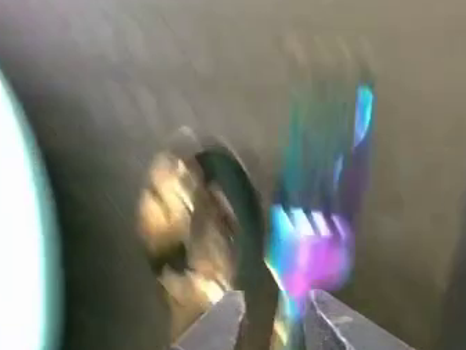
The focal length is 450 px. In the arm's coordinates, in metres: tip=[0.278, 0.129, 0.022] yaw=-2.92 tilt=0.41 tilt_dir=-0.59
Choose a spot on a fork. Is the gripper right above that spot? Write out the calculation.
Fork: pixel (317, 241)
Spot straight below the gripper: (312, 288)
Error right in the image ~ 0.003 m
Error up in the image ~ 0.017 m
Image right, in the arm's axes = (cos(yaw), sin(yaw)) = (cos(-2.92), sin(-2.92)) = (-0.976, -0.220)
Image up, in the arm's axes = (-sin(yaw), cos(yaw)) = (0.220, -0.976)
Move = error right * image right + error up * image up = 0.003 * (-0.976, -0.220) + 0.017 * (0.220, -0.976) = (0.001, -0.017) m
New position = tip + move = (0.278, 0.129) + (0.001, -0.017) = (0.279, 0.112) m
Distance to move = sqrt(0.001**2 + (-0.017)**2) = 0.017 m
Lined up (within 0.02 m)? 0.017 < 0.02, so yes
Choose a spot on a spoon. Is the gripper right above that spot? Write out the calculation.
Spoon: pixel (197, 227)
Spot straight below the gripper: (312, 288)
Error right in the image ~ -0.034 m
Error up in the image ~ 0.021 m
Image right, in the arm's axes = (cos(yaw), sin(yaw)) = (cos(-2.92), sin(-2.92)) = (-0.976, -0.220)
Image up, in the arm's axes = (-sin(yaw), cos(yaw)) = (0.220, -0.976)
Move = error right * image right + error up * image up = -0.034 * (-0.976, -0.220) + 0.021 * (0.220, -0.976) = (0.038, -0.013) m
New position = tip + move = (0.278, 0.129) + (0.038, -0.013) = (0.316, 0.116) m
Distance to move = sqrt(0.038**2 + (-0.013)**2) = 0.040 m
Lined up (within 0.02 m)? 0.040 >= 0.02, so no
